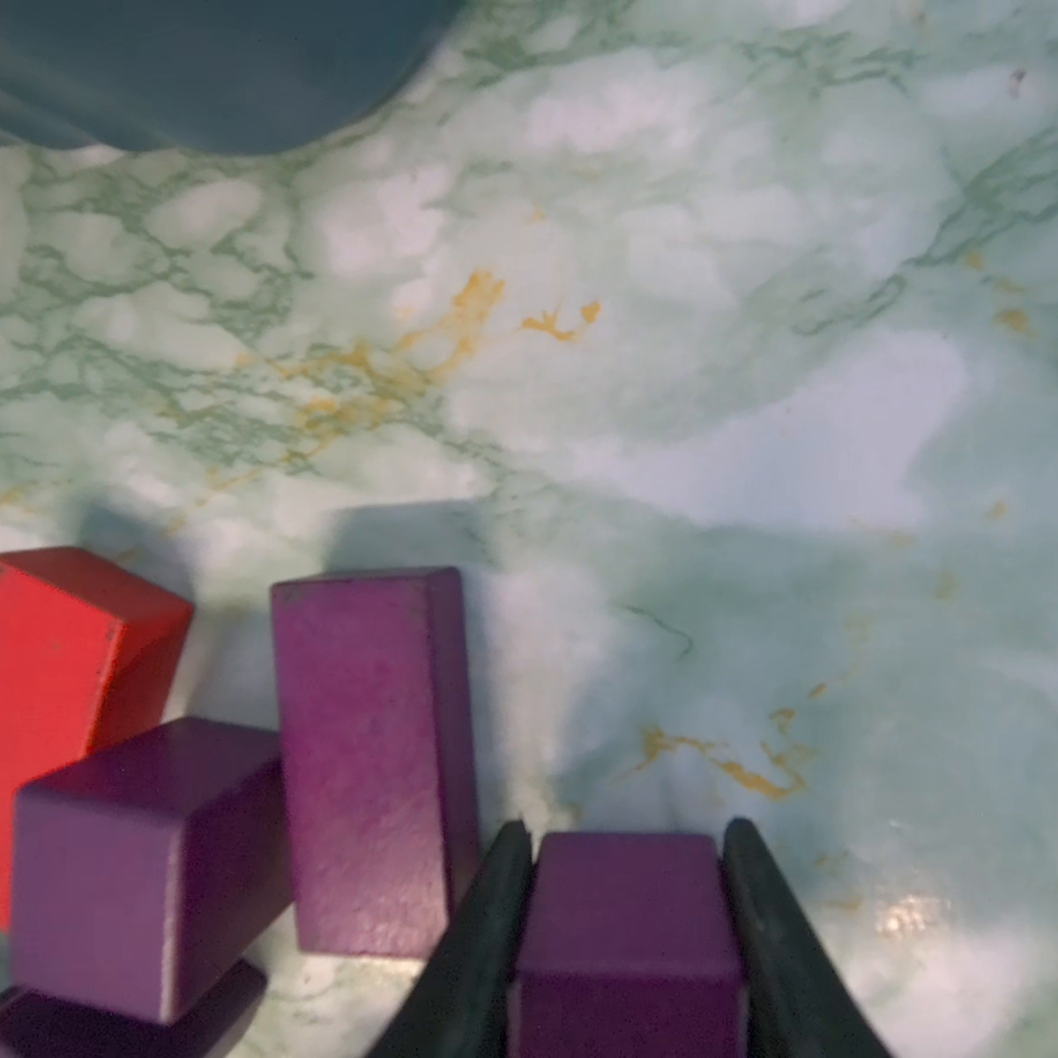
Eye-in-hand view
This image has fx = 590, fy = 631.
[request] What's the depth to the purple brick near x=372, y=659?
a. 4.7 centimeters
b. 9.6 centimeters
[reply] b. 9.6 centimeters
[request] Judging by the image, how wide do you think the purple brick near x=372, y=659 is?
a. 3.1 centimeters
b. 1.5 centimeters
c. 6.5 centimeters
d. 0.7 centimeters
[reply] a. 3.1 centimeters
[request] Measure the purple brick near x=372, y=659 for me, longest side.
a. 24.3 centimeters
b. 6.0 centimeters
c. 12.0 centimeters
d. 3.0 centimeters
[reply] b. 6.0 centimeters
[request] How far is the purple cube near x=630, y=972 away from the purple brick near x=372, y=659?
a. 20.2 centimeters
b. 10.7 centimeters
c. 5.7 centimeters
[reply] c. 5.7 centimeters
